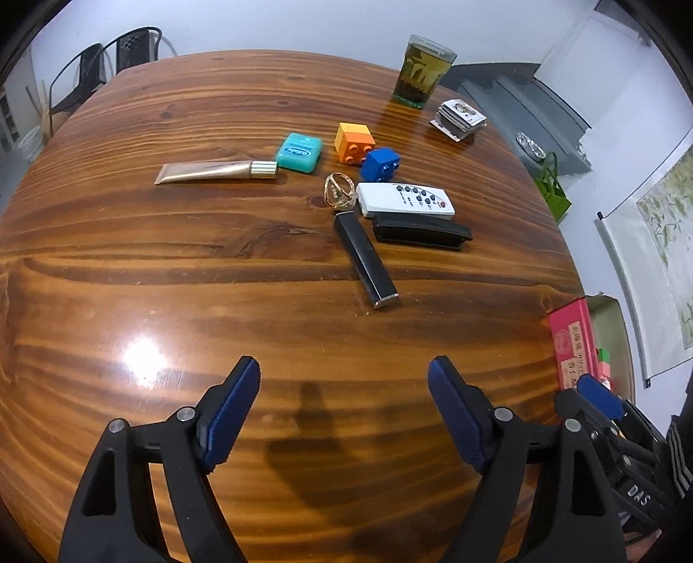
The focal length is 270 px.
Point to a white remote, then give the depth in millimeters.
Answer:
(405, 199), 243 millimeters

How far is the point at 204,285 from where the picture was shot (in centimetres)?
17.9

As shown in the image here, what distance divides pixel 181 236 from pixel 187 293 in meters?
0.05

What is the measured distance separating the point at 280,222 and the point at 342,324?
10.0 centimetres

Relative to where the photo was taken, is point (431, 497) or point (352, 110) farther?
point (352, 110)

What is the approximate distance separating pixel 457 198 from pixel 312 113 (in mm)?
223

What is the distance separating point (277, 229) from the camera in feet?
0.70

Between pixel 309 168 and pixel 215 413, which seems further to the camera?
pixel 309 168

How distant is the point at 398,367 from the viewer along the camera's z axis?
0.19 m

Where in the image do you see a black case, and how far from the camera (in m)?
(422, 232), 0.220 m

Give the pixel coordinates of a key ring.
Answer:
[340, 192]

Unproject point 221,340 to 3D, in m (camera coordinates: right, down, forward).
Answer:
(-0.082, 0.035, 0.166)

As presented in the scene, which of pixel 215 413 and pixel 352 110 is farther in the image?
pixel 352 110

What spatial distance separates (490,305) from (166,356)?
0.28 meters

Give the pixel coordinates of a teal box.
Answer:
[300,152]

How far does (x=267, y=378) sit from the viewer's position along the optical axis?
16.4 centimetres

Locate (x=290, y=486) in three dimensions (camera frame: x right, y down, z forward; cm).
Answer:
(-3.3, 12.8, 13.7)

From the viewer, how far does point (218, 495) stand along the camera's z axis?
4.77 inches

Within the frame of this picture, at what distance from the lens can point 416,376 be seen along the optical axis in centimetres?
18.8

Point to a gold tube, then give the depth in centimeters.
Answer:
[217, 171], 21.1 centimeters

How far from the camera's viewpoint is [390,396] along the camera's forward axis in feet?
0.58

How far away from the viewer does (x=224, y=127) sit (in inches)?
10.13
